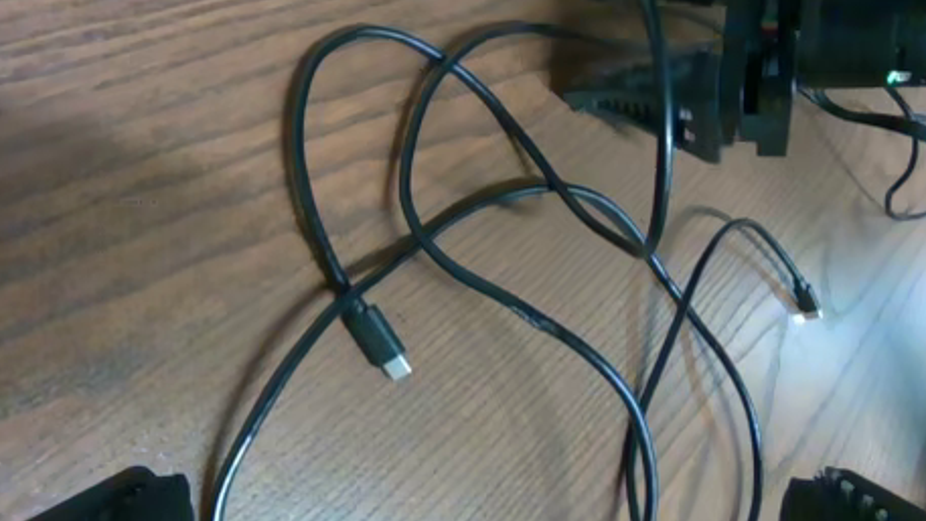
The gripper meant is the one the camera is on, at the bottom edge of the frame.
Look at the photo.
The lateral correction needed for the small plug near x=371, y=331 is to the left.
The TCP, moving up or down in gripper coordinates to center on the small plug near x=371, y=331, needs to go 45 mm down.
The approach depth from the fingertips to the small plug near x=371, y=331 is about 124 mm.
